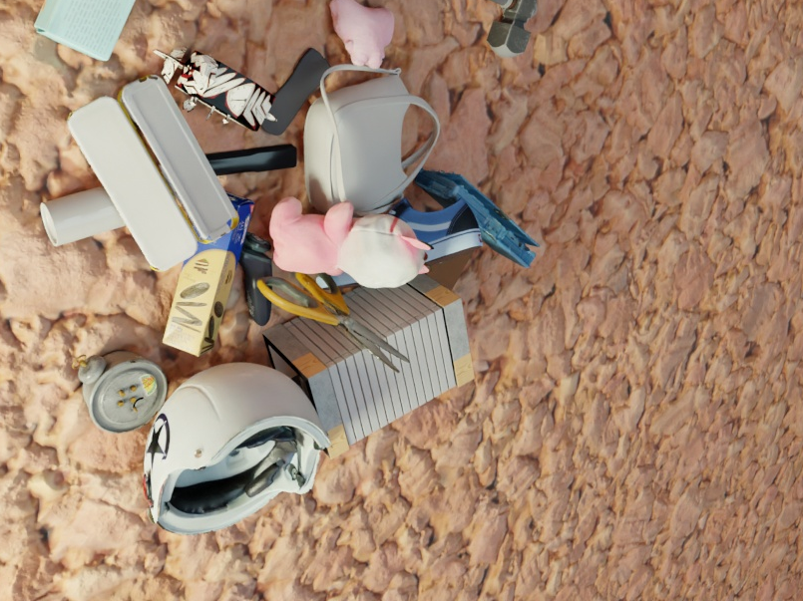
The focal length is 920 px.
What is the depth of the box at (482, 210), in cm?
138.8
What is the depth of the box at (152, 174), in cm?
106.1
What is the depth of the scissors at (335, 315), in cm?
119.6
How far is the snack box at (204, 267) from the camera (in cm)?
116.1
